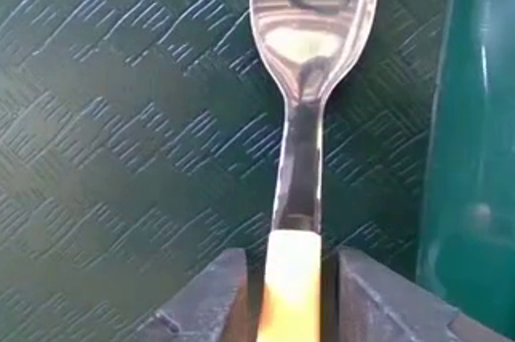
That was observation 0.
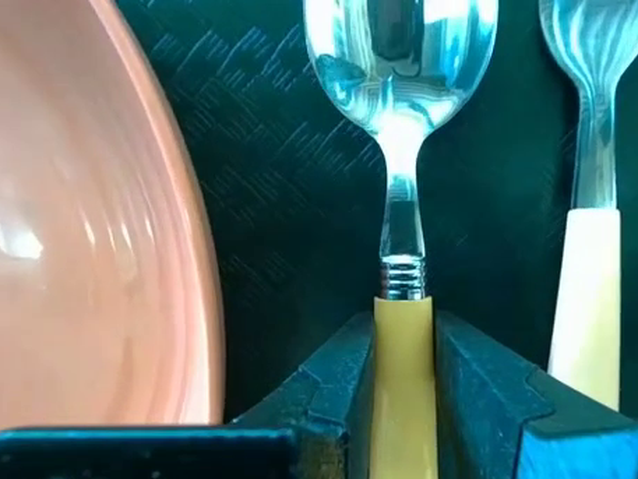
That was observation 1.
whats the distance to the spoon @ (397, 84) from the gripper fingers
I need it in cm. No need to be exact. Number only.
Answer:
6
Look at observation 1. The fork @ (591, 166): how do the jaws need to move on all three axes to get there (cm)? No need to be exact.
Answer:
right: 4, up: 4, forward: 1
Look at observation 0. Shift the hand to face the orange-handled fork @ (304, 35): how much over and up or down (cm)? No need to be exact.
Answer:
right: 0, up: 5
